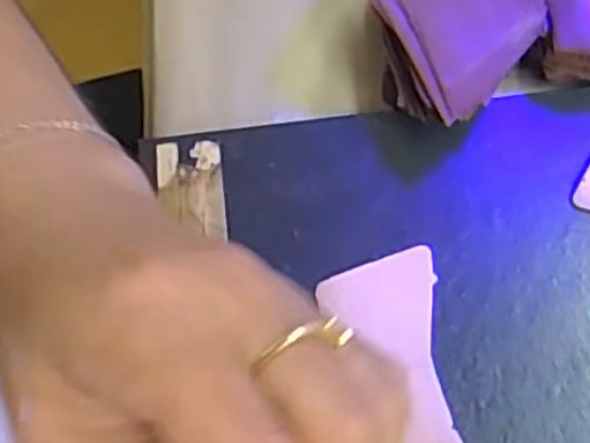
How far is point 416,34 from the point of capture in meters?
0.356

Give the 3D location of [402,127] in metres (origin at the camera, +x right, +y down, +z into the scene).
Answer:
(0.051, -0.045, 0.385)

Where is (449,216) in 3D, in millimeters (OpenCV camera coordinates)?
(73, -2, 380)

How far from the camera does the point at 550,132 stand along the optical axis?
1.239 ft

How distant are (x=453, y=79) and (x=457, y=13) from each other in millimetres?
29

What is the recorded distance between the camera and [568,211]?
1.233 feet

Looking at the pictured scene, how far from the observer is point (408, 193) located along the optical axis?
1.253ft

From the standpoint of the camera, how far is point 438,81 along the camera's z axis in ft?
1.159

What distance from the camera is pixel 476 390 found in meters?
0.370

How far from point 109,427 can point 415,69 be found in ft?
0.747

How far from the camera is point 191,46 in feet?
1.419

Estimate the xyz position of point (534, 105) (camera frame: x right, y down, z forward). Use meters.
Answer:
(0.115, -0.055, 0.381)

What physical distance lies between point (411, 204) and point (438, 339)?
0.208 feet

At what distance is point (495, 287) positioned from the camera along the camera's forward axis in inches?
14.85

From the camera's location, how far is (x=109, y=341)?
0.541 ft

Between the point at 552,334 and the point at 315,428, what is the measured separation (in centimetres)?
24.2

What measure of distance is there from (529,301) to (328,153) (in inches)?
4.60
